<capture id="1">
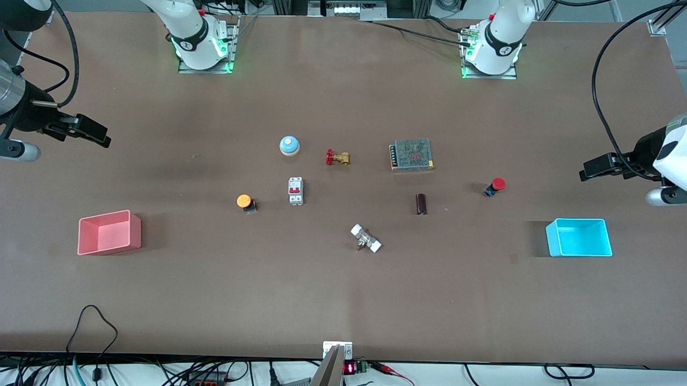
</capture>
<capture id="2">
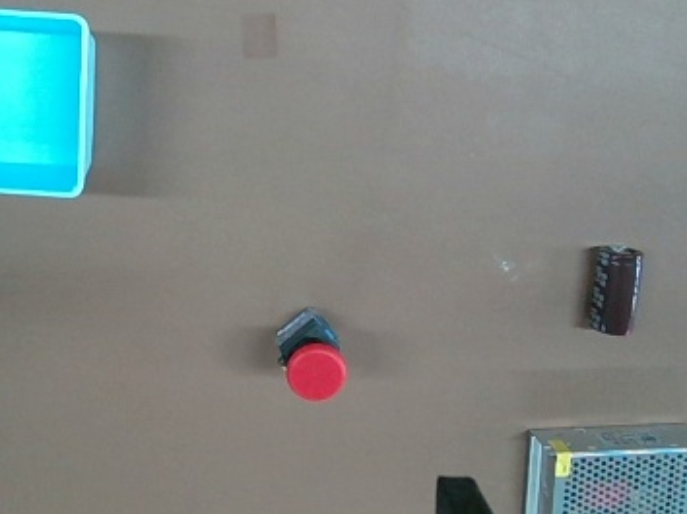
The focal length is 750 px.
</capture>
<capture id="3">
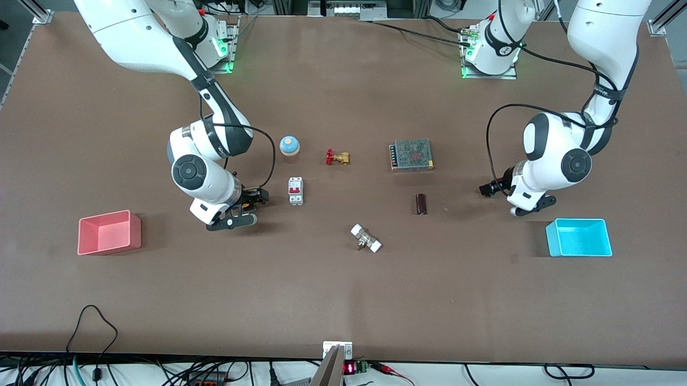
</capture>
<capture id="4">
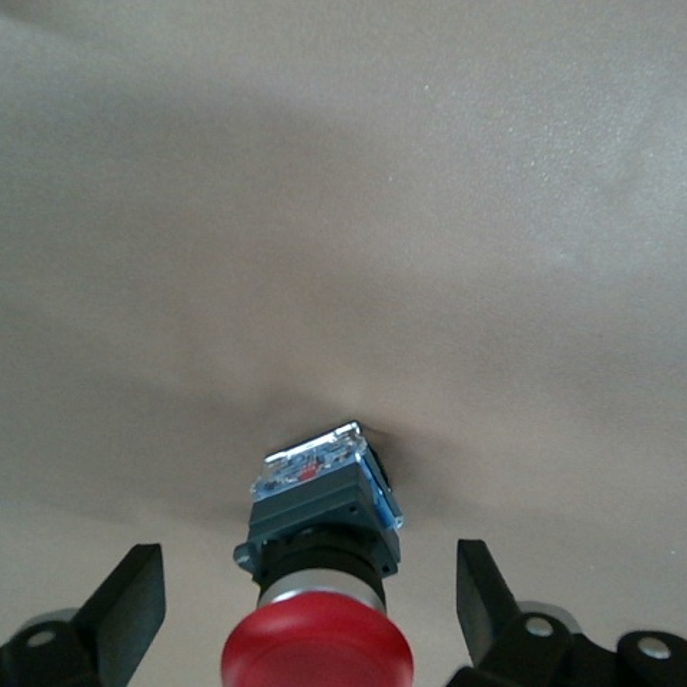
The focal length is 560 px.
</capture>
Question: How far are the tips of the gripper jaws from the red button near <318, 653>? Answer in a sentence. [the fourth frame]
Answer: The Euclidean distance from the gripper fingertips to the red button near <318, 653> is 2.3 inches.

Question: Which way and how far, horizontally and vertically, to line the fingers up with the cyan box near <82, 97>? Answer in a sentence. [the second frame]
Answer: Aiming the tool tip at the cyan box near <82, 97> without moving forward requires 4.0 inches left and 4.2 inches up.

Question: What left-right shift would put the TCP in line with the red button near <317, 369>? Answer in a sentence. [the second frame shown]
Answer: Measured sideways from the fingers, the position of the red button near <317, 369> is 1.7 inches right.

